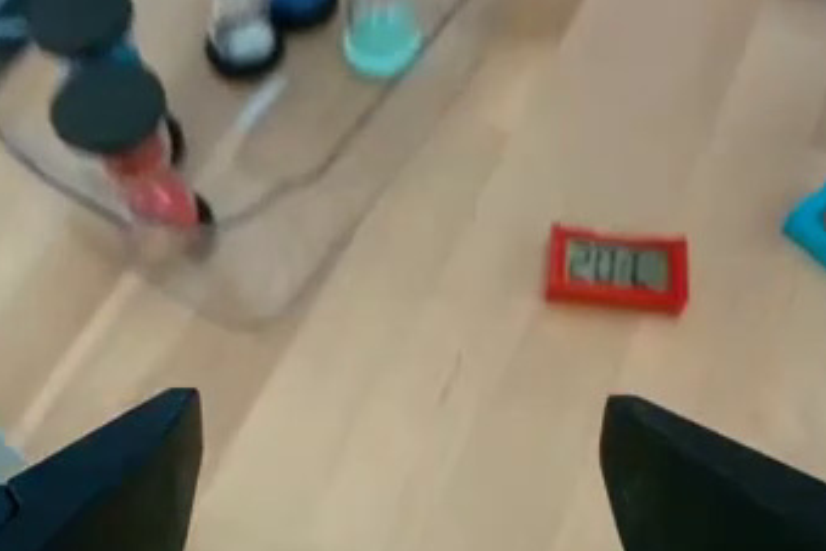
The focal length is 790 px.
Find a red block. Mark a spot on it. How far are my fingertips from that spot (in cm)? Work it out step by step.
Where the fingertips would meet: pixel (397, 427), depth ≈ 11.0 cm
Red block: pixel (617, 266), depth ≈ 36.6 cm
Forward = object depth - fingertip depth = 36.6 - 11.0 = 25.6 cm
Right of the fingertips ≈ 12.6 cm
Down from the fingertips ≈ -2.9 cm
Straight-line distance = sqrt(forward^2 + right^2 + down^2) = sqrt(25.6^2 + 12.6^2 + (-2.9)^2) = 28.7 cm
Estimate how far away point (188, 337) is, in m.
0.378
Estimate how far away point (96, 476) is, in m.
0.077
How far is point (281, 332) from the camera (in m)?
0.375
